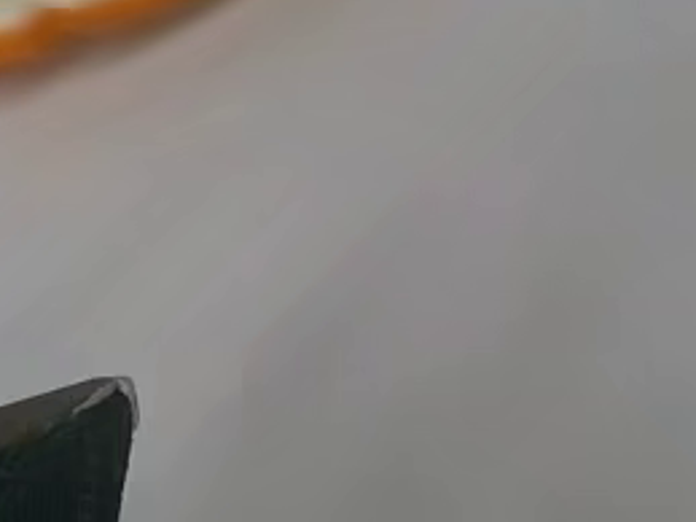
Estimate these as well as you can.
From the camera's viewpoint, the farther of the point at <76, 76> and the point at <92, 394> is the point at <76, 76>.
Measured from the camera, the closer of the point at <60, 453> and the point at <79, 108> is the point at <60, 453>.
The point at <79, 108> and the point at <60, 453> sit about 16.9 centimetres from each other.
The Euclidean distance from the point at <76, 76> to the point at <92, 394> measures 16.3 centimetres.
